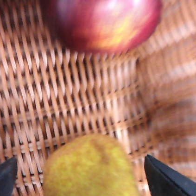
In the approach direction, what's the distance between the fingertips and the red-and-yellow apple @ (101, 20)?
0.6 centimeters ahead.
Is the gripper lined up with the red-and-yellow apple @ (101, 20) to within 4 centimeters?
No
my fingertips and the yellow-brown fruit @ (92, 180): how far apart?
That's about 2.5 centimeters.
